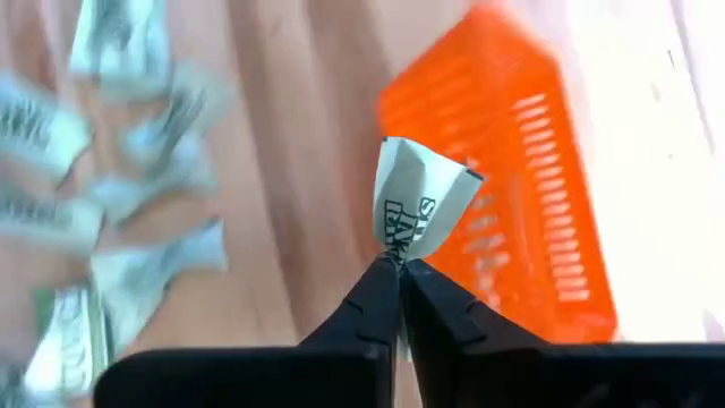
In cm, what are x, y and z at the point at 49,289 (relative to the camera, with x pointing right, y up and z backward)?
(-15.4, -4.1, -17.8)

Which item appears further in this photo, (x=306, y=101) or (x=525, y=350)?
(x=306, y=101)

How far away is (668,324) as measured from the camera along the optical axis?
255 millimetres

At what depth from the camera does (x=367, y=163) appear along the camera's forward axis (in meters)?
0.220

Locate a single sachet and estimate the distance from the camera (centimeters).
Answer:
[394, 252], 10.4 centimeters

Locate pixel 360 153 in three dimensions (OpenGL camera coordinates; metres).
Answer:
(-0.003, 0.031, -0.220)

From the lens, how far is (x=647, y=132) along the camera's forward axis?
271 mm

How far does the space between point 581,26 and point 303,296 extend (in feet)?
0.899

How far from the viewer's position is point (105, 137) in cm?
19.1

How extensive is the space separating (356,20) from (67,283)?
0.215 metres

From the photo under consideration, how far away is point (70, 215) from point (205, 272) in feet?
0.233

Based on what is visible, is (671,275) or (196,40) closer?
(196,40)

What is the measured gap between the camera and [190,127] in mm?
201

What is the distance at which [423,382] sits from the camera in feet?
0.270

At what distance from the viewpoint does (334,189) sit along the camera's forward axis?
21.4cm

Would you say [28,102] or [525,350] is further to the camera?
[28,102]

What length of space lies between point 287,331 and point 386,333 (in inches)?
5.98

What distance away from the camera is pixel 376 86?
0.749 ft
